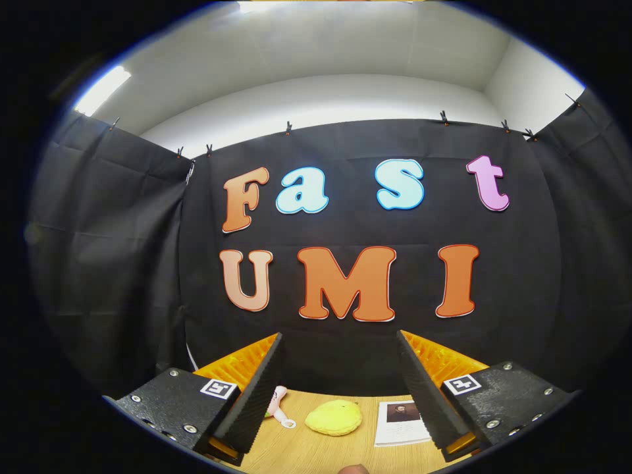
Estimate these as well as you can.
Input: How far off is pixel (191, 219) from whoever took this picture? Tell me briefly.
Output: I'd say 1210 mm.
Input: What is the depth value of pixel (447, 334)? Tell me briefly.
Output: About 648 mm.
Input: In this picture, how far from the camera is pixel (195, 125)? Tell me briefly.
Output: That's 1493 mm.
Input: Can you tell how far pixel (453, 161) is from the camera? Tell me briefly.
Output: About 772 mm.
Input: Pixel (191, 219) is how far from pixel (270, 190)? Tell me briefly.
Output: It comes to 607 mm.
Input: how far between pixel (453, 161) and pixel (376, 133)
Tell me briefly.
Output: Around 405 mm, point to point.
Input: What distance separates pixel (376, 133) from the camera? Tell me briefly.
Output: Looks like 925 mm.
